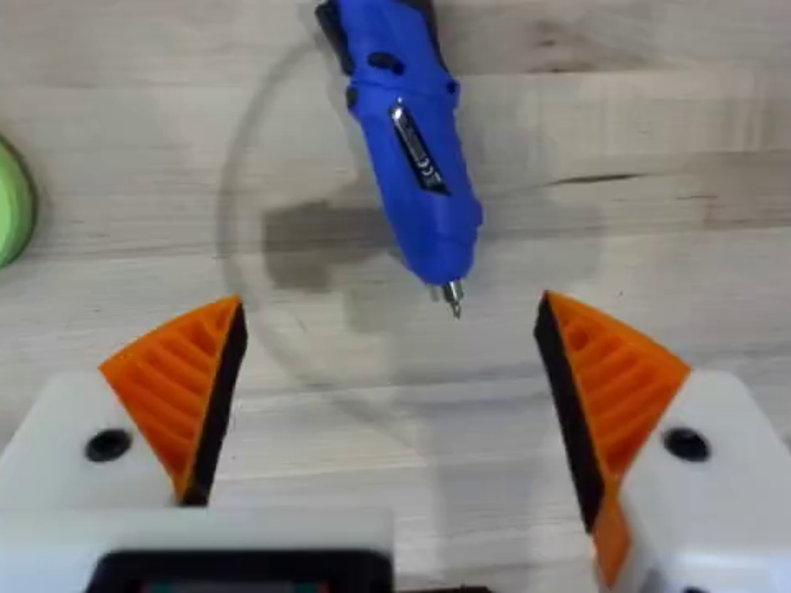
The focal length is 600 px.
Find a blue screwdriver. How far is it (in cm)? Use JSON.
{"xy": [379, 32], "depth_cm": 28.0}
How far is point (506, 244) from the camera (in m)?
0.351
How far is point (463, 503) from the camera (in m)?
0.396
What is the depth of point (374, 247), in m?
0.346
